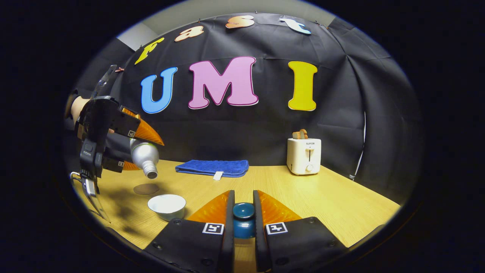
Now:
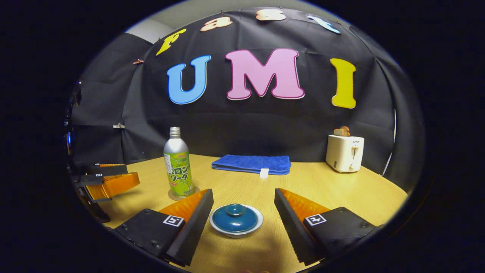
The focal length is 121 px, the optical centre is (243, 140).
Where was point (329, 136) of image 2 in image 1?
[288, 140]
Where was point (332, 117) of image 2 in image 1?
[290, 120]
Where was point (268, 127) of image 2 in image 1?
[225, 133]
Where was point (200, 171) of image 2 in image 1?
[163, 174]
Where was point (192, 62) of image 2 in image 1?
[162, 73]
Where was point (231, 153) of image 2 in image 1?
[196, 158]
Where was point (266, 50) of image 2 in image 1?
[225, 60]
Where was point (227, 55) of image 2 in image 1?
[191, 67]
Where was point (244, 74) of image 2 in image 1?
[204, 84]
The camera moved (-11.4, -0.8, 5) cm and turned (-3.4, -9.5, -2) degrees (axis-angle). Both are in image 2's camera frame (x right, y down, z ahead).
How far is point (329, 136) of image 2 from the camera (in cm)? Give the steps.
Match in image 1: (288, 140)
Lens distortion: too large to triangulate
Depth by eye ~ 52.8 cm
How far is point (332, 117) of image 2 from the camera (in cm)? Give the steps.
Match in image 1: (290, 120)
Lens distortion: too large to triangulate
Depth by eye ~ 49.5 cm
